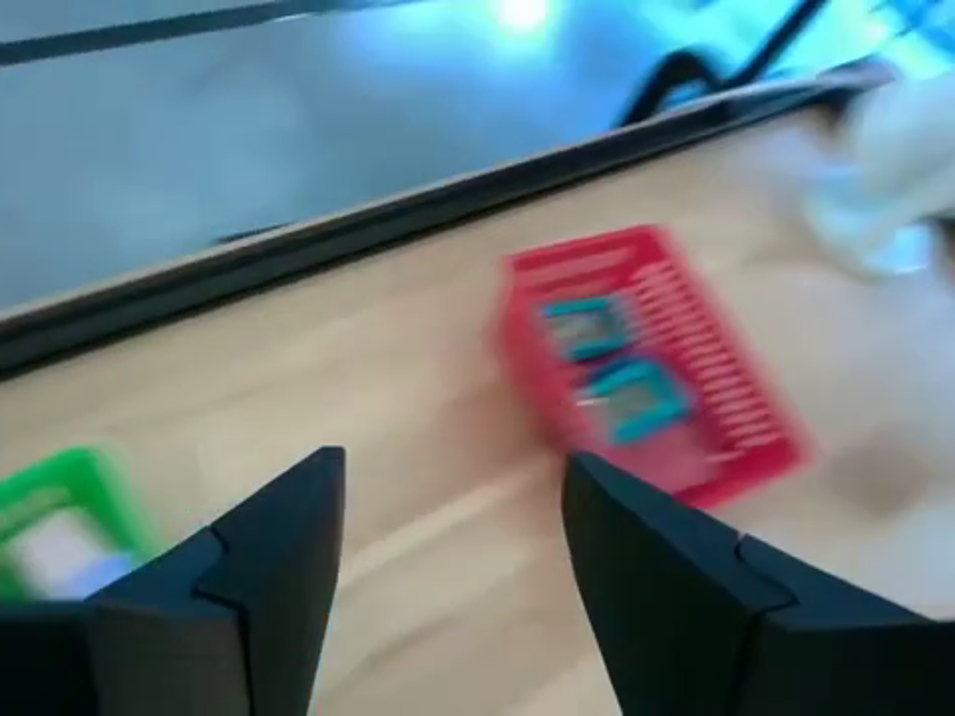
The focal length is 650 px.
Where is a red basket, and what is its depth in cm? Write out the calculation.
Pixel: (737, 444)
Endpoints: (550, 247), (719, 500)
Size in the image = √((719 − 550)² + (500 − 247)²) = 304 px
Actual size ≈ 15.1 cm
Distance = focal length × actual size / size in the image = 650 × 15.1 / 304 = 32.3 cm
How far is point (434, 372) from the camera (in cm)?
35.7
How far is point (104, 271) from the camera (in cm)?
125.9
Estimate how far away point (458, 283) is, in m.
0.39
